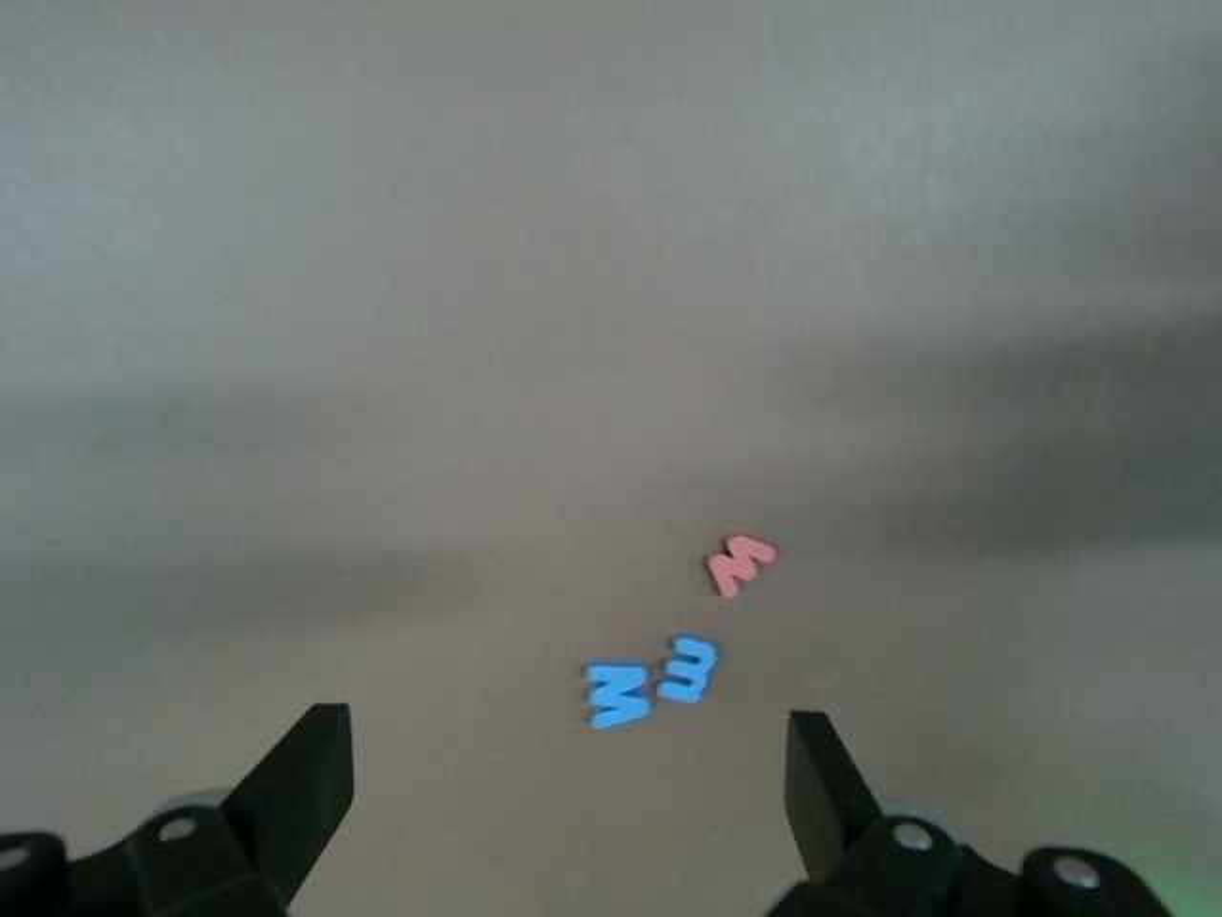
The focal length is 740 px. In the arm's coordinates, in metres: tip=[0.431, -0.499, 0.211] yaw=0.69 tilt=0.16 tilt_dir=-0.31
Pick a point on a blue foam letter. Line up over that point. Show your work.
Blue foam letter: pixel (694, 658)
Where the gripper would land: (557, 491)
Gap right in the image: about 0.071 m
Gap up in the image: about -0.099 m
Image right, in the arm's axes = (cos(yaw), sin(yaw)) = (cos(0.69), sin(0.69)) = (0.771, 0.637)
Image up, in the arm's axes = (-sin(yaw), cos(yaw)) = (-0.637, 0.771)
Move = gap right * image right + gap up * image up = 0.071 * (0.771, 0.637) + (-0.099) * (-0.637, 0.771) = (0.118, -0.031) m
Goal = tip + move = (0.431, -0.499) + (0.118, -0.031) = (0.549, -0.530) m
Length of the move = sqrt(0.118^2 + (-0.031)^2) = 0.122 m
Lined up before the move (within 0.02 m)? 0.122 >= 0.02, so no
